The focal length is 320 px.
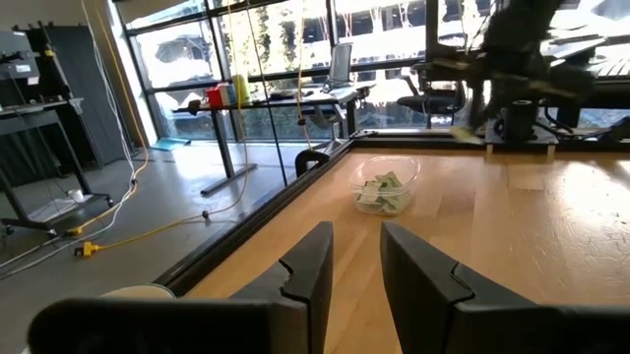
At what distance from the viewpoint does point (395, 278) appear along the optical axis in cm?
8.6

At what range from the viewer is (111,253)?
6.418 feet

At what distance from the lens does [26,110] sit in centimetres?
241.9

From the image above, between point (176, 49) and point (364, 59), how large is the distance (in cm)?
231.0

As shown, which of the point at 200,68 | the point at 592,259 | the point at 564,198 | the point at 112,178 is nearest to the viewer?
the point at 592,259

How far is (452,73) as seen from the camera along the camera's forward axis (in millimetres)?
416

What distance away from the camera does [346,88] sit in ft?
7.470

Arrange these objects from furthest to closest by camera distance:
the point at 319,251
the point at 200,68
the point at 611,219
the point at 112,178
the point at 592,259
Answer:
the point at 200,68 → the point at 112,178 → the point at 611,219 → the point at 592,259 → the point at 319,251

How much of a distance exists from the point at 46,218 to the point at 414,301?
304.1cm

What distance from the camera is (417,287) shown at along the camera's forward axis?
0.071 meters

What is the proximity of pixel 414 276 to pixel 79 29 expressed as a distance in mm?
4589

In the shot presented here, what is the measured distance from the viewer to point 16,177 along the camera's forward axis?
3124 mm

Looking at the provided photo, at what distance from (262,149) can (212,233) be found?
170.9 centimetres

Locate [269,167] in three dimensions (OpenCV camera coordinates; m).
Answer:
(-0.475, -0.123, 3.108)

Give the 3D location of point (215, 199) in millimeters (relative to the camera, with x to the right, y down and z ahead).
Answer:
(-829, 152, 2565)

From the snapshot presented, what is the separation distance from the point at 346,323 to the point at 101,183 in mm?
3756

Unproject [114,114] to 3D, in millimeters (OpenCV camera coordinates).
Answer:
(-2458, -795, 3820)

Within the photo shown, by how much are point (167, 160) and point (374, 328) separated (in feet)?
13.090

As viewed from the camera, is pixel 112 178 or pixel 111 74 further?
pixel 111 74

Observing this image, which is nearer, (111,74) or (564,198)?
(564,198)

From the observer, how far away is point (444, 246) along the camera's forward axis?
39.3 centimetres

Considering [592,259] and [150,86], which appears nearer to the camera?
[592,259]

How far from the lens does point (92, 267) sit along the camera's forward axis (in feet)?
5.990
